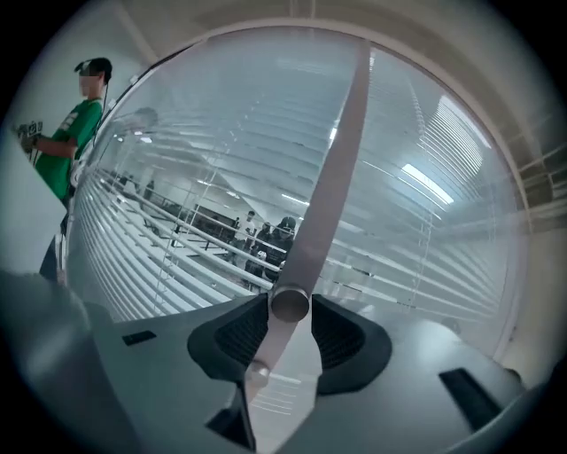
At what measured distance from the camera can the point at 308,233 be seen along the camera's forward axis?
0.118 meters

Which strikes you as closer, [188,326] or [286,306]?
[188,326]

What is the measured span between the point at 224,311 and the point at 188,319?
0.020 metres

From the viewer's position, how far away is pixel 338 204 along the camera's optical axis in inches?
4.72

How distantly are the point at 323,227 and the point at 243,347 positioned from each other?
0.110 m

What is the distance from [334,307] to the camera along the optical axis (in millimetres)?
80

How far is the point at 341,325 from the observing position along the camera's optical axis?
0.213 ft

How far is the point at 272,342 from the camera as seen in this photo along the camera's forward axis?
10.9 cm

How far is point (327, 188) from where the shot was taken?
12.1cm

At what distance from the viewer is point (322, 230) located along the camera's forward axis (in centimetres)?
11.8

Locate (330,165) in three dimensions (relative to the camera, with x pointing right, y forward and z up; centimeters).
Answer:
(4.5, 12.4, 6.2)

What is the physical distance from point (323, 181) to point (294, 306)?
115 mm

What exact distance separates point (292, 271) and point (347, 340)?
0.068m

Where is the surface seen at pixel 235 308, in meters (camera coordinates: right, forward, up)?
(-0.031, 0.071, -0.049)

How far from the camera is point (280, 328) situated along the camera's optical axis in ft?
0.348

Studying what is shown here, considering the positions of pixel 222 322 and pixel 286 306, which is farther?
pixel 286 306

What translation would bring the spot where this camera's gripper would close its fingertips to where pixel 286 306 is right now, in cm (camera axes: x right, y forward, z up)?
(0.7, -0.5, -1.2)

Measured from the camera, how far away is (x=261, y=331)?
9.0 centimetres

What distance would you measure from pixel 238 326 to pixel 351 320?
0.063m

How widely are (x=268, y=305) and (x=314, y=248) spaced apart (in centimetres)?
6.3

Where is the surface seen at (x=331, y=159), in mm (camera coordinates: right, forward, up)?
(47, 125, 70)

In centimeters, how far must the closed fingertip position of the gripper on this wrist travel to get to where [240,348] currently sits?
5.3
